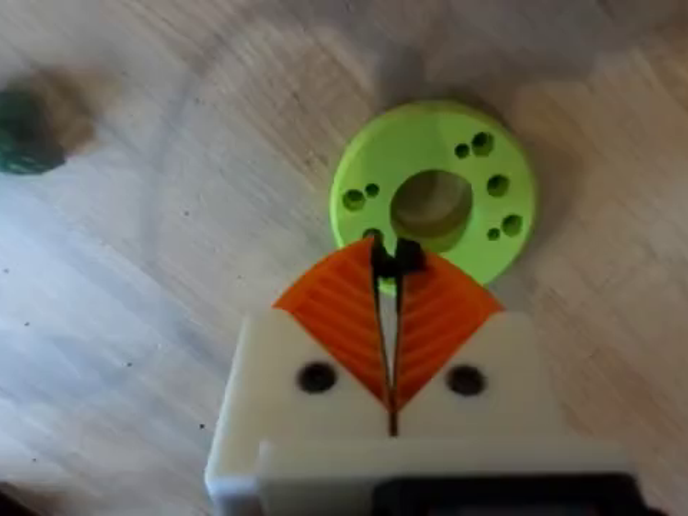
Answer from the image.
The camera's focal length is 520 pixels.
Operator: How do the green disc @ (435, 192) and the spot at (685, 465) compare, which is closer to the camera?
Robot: Should be the green disc @ (435, 192).
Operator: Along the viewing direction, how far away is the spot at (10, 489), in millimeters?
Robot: 323 mm or so.
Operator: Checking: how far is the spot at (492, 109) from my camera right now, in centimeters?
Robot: Somewhere near 22.8 cm.
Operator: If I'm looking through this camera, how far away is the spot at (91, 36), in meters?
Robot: 0.222 m.
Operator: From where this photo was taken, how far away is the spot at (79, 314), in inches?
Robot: Somewhere near 10.9 in.
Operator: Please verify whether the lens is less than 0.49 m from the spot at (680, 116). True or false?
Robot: true
